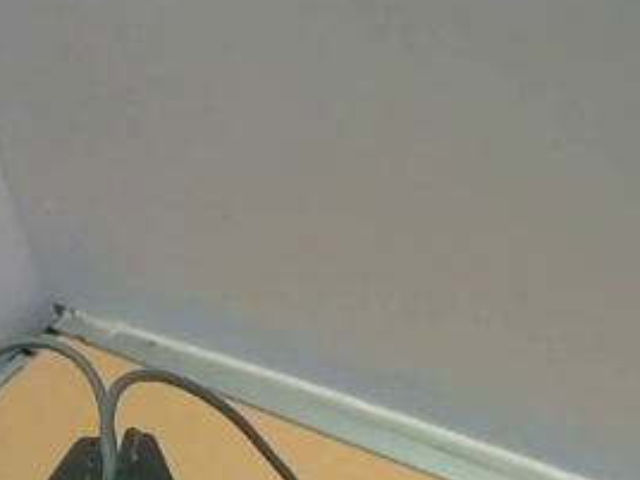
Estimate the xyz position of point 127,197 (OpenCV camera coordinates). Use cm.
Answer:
(-13.9, -3.1, 67.8)

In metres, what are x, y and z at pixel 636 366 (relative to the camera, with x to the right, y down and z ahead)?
(0.163, 0.068, 0.525)

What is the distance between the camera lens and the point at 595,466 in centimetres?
58.1

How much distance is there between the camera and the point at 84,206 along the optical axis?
713mm

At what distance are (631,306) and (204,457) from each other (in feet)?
0.940

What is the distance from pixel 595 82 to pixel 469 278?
14.2 cm

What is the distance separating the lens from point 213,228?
0.648 metres

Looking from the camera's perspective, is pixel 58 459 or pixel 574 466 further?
pixel 58 459

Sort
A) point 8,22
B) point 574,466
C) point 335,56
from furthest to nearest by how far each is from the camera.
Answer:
1. point 8,22
2. point 574,466
3. point 335,56

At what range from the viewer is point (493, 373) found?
58.6cm

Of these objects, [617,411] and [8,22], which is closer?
[617,411]

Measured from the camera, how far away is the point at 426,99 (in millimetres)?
501

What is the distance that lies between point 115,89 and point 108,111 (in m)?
0.022

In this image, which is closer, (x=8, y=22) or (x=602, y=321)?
(x=602, y=321)

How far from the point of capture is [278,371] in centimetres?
69.8

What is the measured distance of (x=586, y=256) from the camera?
0.505 metres

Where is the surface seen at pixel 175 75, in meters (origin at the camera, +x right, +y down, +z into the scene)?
(-0.089, -0.100, 0.583)

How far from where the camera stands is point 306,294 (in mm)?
636

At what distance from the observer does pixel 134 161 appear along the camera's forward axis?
650 mm

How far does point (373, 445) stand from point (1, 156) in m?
0.359

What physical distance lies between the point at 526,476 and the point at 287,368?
18.3 centimetres

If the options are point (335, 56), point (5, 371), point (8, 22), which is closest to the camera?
point (335, 56)

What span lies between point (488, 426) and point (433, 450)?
40 mm
